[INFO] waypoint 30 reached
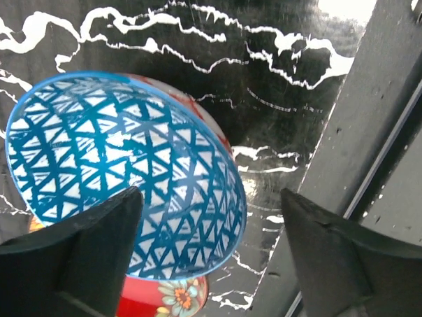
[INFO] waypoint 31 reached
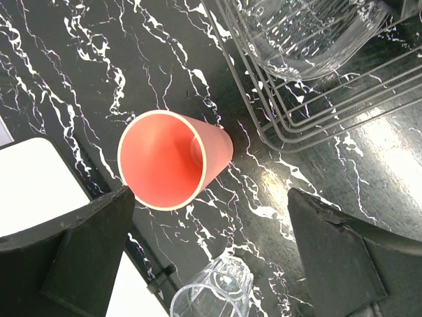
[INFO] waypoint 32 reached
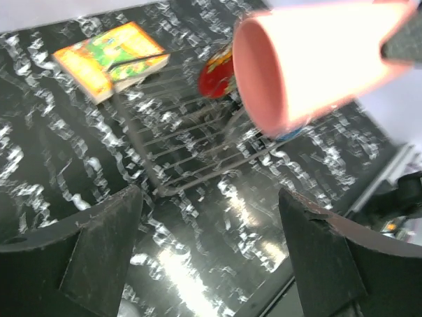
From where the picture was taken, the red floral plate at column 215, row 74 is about 58cm away.
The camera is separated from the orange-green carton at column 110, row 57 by 58cm.
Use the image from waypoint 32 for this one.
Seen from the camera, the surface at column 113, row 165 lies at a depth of 51cm.
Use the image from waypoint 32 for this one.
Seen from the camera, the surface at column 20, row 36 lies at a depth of 56cm.
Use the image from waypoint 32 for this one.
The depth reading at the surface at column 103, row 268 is 10cm.
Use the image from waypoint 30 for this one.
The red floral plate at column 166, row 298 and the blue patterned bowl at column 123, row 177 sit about 14cm from each other.
